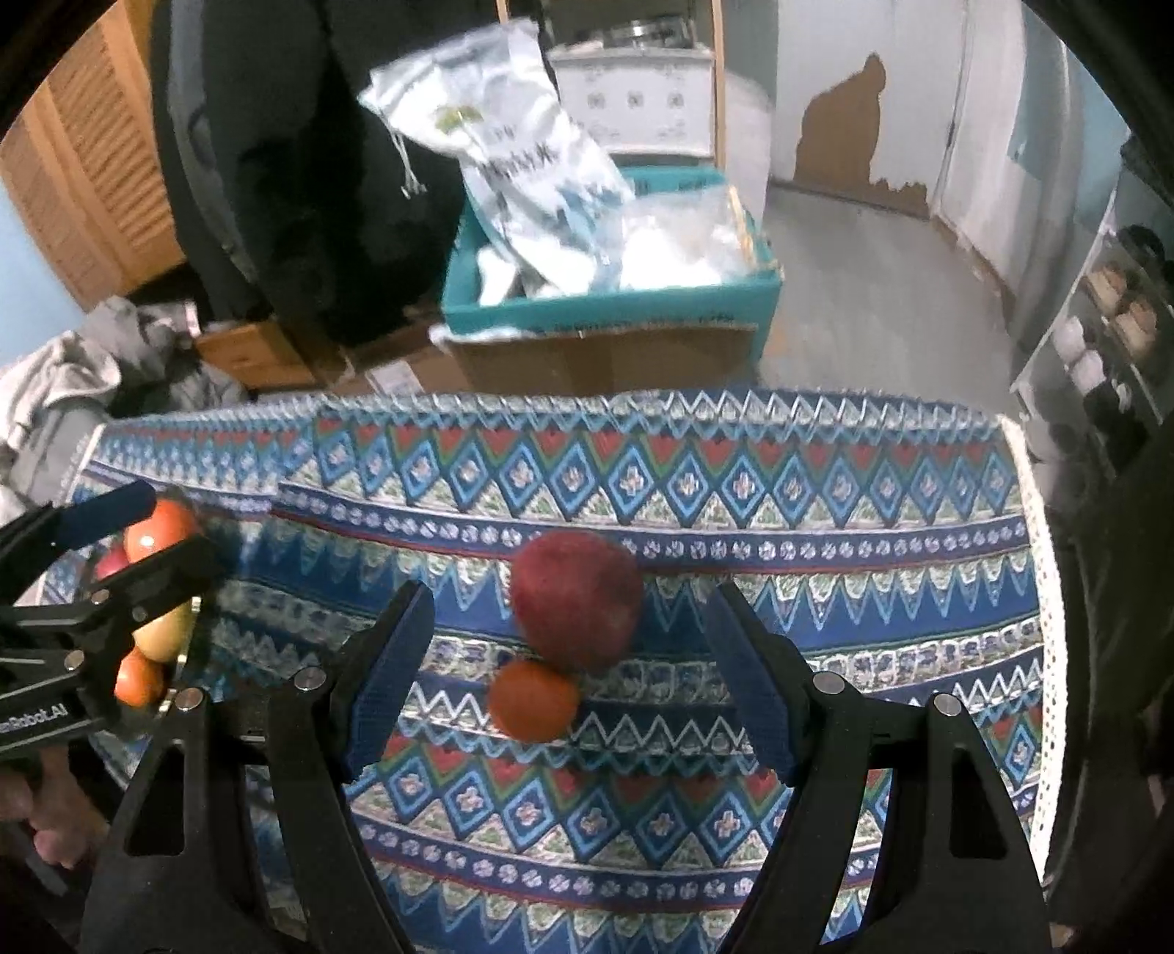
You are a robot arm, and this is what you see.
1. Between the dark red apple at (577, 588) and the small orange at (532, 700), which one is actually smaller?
The small orange
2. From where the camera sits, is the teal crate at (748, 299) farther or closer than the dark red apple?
Farther
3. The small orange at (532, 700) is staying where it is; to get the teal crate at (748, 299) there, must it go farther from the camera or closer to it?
Closer
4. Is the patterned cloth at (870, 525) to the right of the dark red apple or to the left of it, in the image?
Right
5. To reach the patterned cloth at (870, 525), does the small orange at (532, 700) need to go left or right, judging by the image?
Right
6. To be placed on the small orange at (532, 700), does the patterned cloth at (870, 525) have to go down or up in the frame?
Down
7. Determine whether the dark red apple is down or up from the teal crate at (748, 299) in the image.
Down
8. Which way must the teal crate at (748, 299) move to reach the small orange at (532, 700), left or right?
Left
